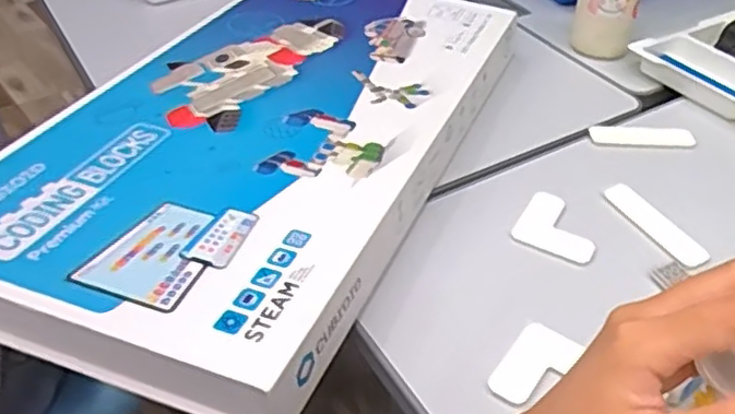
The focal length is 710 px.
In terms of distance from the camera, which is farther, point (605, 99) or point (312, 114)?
point (605, 99)

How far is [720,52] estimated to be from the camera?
0.78 meters

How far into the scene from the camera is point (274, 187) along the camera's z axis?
1.788ft

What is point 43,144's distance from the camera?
1.892 ft

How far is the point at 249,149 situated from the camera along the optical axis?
57.6 centimetres

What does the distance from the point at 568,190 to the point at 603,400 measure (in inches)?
15.08

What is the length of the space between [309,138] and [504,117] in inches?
8.79

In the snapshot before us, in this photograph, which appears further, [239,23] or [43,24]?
[43,24]

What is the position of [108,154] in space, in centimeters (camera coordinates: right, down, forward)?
(-19.4, -4.1, 56.4)

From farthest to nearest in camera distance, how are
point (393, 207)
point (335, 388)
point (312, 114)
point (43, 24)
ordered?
point (43, 24)
point (335, 388)
point (312, 114)
point (393, 207)

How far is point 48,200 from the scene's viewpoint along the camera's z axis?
52.7 centimetres

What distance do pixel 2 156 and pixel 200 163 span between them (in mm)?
142

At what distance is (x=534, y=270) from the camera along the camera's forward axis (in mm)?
563

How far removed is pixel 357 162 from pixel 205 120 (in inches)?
5.47

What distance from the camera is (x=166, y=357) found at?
429 millimetres

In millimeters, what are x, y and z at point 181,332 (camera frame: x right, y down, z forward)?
(-106, 72, 436)

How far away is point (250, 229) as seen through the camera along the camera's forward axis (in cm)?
50.8

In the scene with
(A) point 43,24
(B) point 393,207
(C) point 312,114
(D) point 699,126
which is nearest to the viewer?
(B) point 393,207

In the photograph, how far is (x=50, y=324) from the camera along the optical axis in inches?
18.08

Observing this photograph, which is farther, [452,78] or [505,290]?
[452,78]

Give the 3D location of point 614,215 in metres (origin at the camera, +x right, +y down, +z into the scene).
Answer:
(0.218, 0.008, 0.605)

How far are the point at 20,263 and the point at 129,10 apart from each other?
0.53 metres

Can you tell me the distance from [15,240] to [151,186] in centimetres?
9.2
